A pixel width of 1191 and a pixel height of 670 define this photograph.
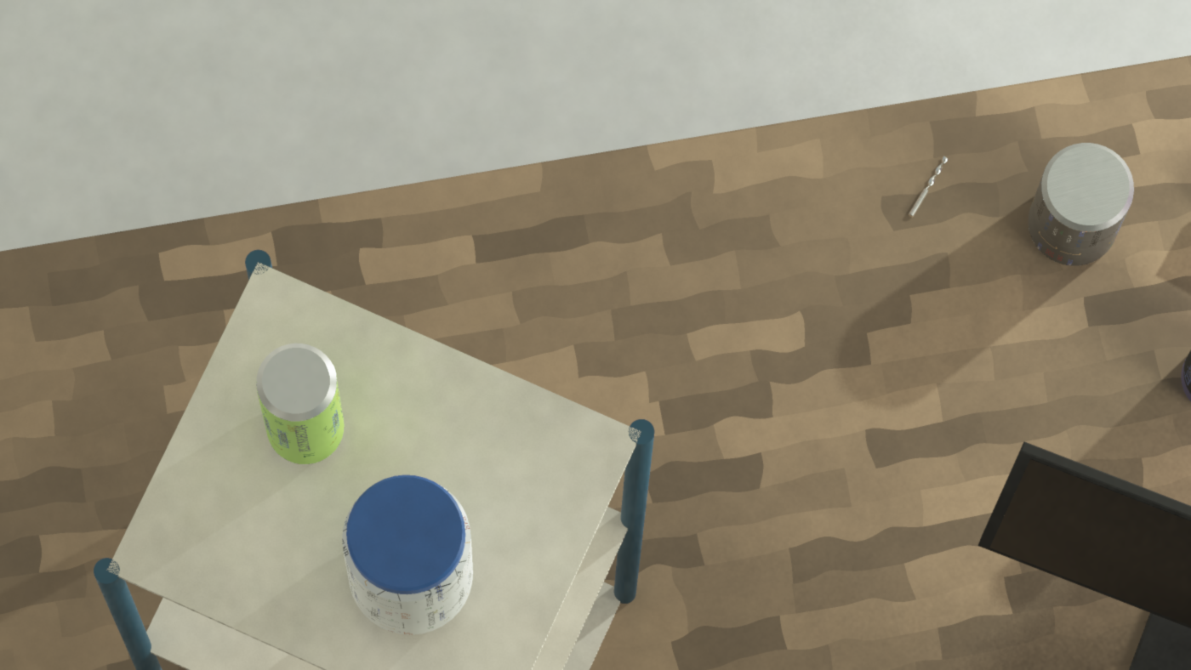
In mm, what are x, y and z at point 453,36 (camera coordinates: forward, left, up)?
(4648, 142, 300)

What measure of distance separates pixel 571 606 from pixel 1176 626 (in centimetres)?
55.8

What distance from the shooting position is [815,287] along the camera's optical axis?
3776 mm

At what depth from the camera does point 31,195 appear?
15.089ft

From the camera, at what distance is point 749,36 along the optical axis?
15.264 feet

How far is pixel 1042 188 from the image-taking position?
368.9 centimetres

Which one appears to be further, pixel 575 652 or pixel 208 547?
pixel 575 652

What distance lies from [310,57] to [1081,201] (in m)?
1.183

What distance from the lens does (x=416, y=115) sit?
15.179 feet

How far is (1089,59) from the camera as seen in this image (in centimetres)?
465.2

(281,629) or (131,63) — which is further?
(131,63)

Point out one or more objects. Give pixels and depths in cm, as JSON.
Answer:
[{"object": "can", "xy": [1080, 204], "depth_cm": 368.3}]

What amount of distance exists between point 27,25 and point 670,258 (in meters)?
1.099

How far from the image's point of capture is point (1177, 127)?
3816 millimetres

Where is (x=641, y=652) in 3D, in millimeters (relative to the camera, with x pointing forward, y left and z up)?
(3697, -36, -254)

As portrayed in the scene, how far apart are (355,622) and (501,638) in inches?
3.93

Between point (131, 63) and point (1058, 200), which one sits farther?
point (131, 63)

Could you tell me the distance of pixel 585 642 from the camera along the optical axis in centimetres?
369.3
